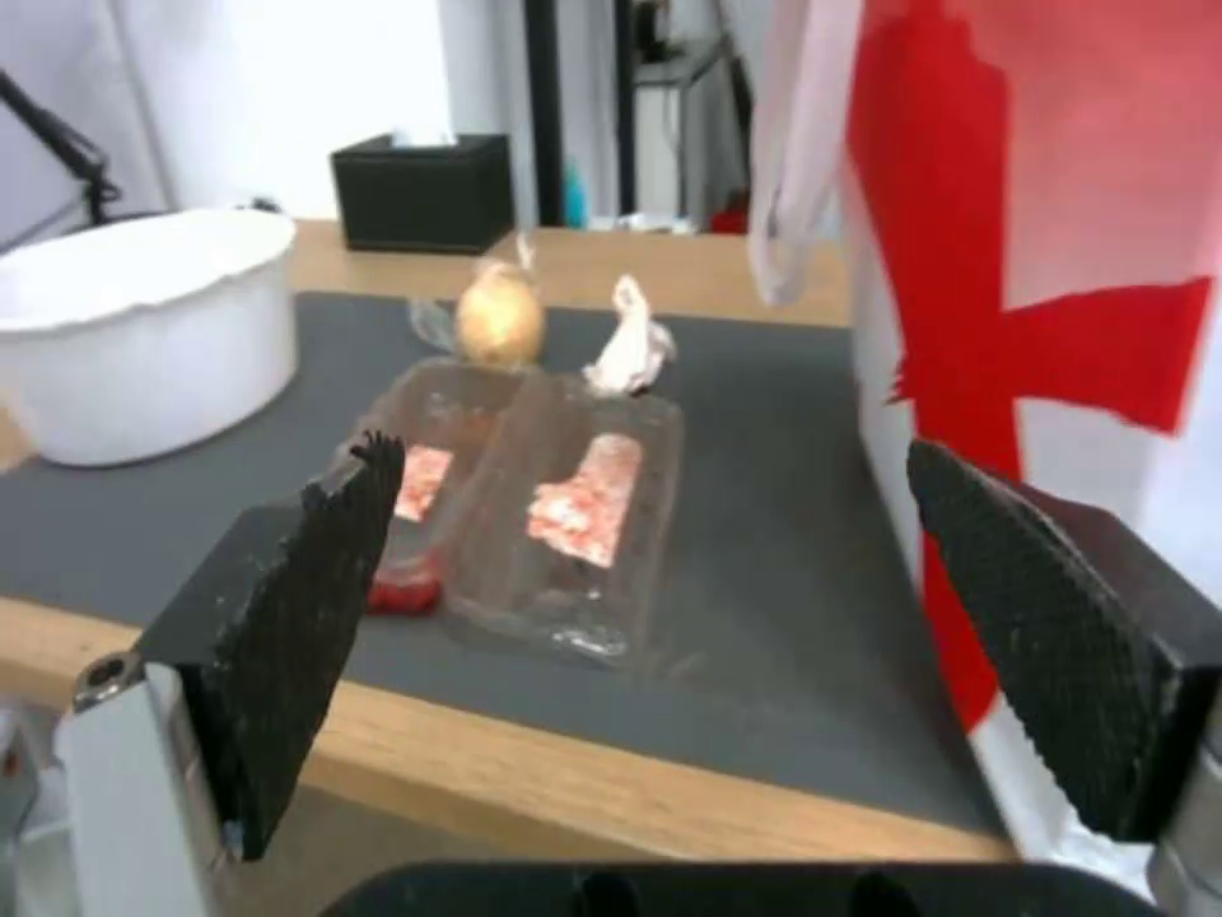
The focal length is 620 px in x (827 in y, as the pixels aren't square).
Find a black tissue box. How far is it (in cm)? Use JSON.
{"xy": [409, 199], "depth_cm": 78.7}
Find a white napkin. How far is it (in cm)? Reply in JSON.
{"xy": [638, 348], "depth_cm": 49.9}
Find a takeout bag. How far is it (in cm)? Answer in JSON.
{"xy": [1020, 150], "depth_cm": 18.1}
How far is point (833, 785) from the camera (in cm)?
26.4
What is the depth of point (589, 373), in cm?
52.2
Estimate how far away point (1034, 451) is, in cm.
19.6
